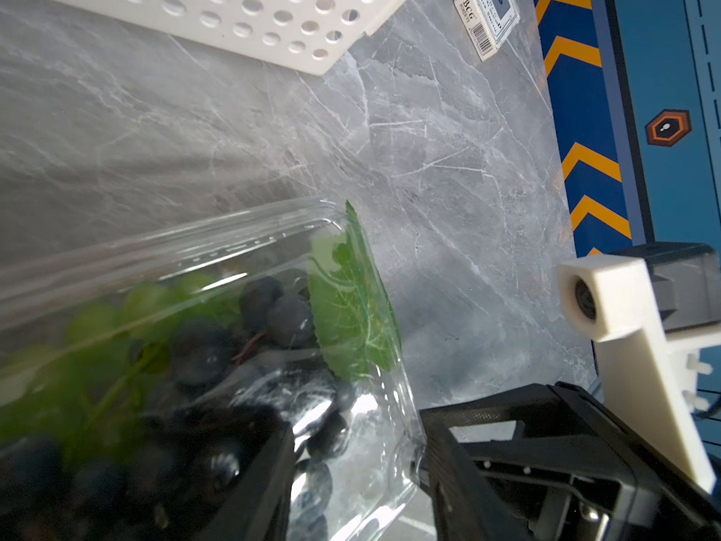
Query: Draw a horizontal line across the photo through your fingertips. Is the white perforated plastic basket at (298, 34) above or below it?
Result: above
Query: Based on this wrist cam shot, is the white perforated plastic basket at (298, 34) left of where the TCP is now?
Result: yes
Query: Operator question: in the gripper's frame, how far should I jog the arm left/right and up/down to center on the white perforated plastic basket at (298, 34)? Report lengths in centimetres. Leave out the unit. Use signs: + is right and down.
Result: -3.3, -11.8
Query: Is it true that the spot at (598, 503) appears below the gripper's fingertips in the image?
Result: yes
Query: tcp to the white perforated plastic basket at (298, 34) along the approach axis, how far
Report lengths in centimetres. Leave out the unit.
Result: 13.0
